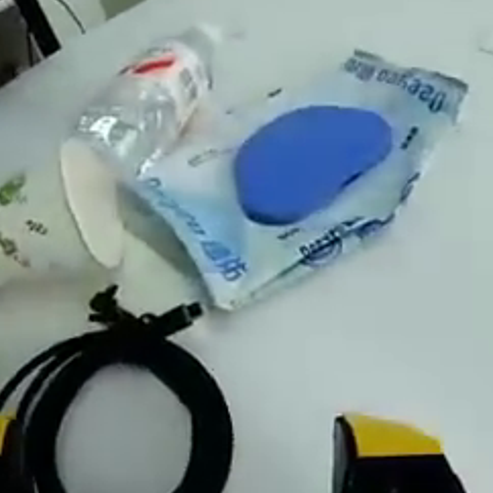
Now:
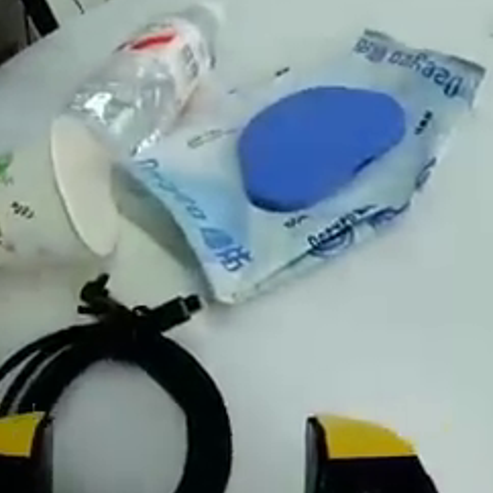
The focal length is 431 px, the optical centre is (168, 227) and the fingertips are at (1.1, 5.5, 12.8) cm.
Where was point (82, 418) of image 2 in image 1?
[93, 418]
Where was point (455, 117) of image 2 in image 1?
[439, 132]
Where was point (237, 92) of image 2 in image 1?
[233, 113]
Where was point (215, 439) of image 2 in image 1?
[218, 436]
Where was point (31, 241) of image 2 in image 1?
[44, 256]
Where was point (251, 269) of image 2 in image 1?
[247, 279]
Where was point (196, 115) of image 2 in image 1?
[195, 135]
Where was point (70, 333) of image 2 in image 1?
[81, 340]
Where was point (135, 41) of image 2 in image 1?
[137, 65]
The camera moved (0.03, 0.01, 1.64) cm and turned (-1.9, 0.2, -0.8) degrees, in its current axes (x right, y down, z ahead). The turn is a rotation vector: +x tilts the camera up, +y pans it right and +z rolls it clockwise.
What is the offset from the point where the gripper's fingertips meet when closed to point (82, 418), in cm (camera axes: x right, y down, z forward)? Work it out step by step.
Same point in image 1: (93, 418)
Lens distortion: noticeable, but triangulation still works here
With the camera's turn undone = (93, 418) rotated by (1.9, -0.2, 0.8) degrees = (90, 400)
Disparity in y = 400 - 418 = -18 px
Pixels from centre = 400 - 227 = 173 px
Depth = (focal length * move down - pixels from centre * move ahead) / disparity = (431 * 0.01 - 173 * 1.64) / (-18) = (4.31 - 283.72) / (-18) = -279.41 / (-18) = 15.5 cm
Right of the camera ~ -3.4 cm
Down from the camera ~ 7.6 cm
From the fingertips = (right, down, depth) - fingertips = (-3.4, 7.6, 15.5) - (1.1, 5.5, 12.8) = (-4.5, 2.1, 2.7) cm
If I closed now, would that point be between the fingertips? no
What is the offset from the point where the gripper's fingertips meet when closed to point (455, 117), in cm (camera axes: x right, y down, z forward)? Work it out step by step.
Same point in image 1: (439, 132)
Lens distortion: too large to triangulate
Depth ~ 20.0 cm
Right of the camera ~ 16.3 cm
Down from the camera ~ -6.3 cm
From the fingertips = (right, down, depth) - fingertips = (16.3, -6.3, 20.0) - (1.1, 5.5, 12.8) = (15.2, -11.8, 7.2) cm
If I closed now, would that point be between the fingertips? no
